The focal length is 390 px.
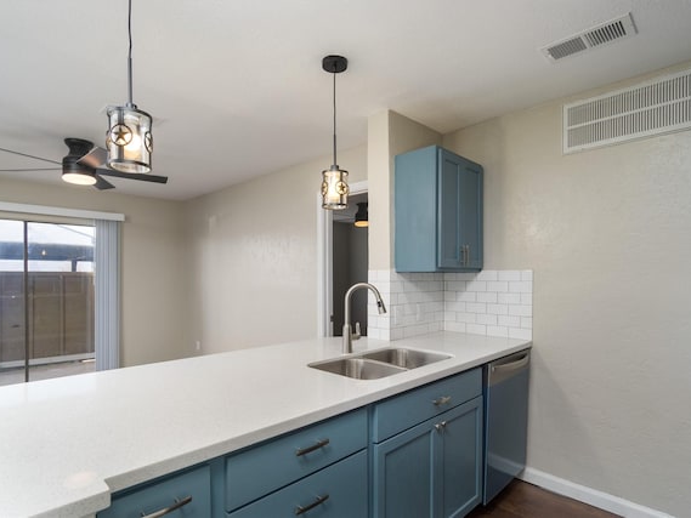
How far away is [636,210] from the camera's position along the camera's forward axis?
2202mm

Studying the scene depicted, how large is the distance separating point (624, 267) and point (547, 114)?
1079 millimetres

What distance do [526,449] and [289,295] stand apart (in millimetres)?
2437

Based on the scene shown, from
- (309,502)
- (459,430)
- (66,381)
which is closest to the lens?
(309,502)

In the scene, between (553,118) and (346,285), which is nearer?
(553,118)

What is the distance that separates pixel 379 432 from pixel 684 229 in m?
1.92

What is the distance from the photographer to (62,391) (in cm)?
150

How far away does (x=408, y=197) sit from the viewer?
8.47 ft

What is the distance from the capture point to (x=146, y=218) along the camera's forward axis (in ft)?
17.8

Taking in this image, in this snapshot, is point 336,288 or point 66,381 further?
point 336,288

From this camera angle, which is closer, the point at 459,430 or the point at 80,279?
the point at 459,430

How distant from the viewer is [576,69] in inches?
84.8

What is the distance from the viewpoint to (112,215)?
16.3ft

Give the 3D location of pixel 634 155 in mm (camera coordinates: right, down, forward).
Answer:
(1636, -585, 2217)

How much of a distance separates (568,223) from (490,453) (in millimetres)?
1462

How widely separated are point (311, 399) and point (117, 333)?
15.3 feet

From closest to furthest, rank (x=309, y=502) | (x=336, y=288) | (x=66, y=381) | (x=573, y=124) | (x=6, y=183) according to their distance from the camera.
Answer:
(x=309, y=502)
(x=66, y=381)
(x=573, y=124)
(x=6, y=183)
(x=336, y=288)

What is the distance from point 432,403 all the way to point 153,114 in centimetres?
263

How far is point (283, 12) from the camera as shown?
1672 mm

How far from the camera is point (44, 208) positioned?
14.8ft

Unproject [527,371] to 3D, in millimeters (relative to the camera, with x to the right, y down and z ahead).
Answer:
(1188, 738, 2543)

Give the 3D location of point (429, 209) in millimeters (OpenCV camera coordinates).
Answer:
(532, -317, 2471)

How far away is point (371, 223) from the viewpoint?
2.76m
